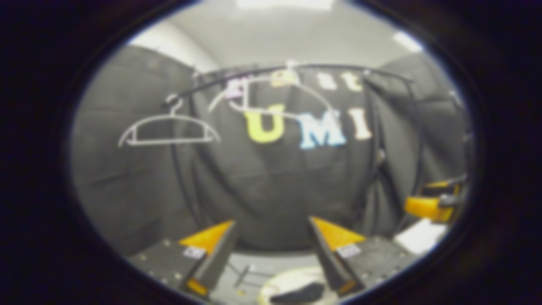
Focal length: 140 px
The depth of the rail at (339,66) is 288 mm.
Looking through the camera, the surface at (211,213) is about 982 mm away.
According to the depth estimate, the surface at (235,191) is 981 mm from the camera.
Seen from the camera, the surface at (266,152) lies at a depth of 988 mm.
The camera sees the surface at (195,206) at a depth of 919 mm.
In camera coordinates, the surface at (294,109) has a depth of 1019 mm.
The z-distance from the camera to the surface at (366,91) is 909 mm.
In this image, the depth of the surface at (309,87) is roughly 1015 mm.
